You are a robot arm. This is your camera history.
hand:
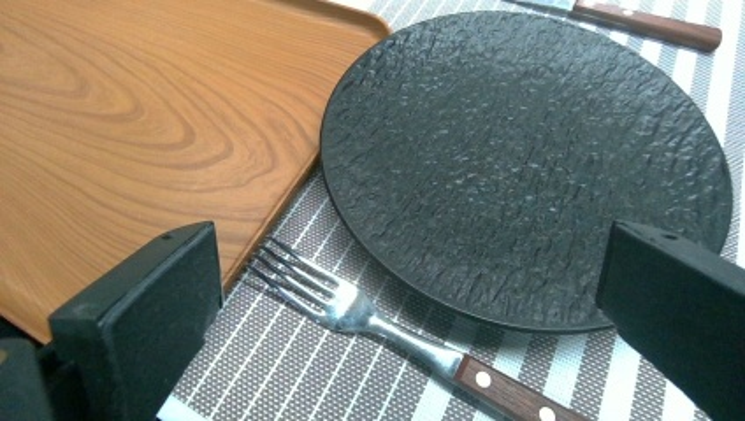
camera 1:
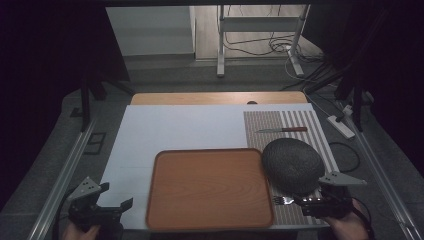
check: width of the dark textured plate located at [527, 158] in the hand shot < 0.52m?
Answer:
yes
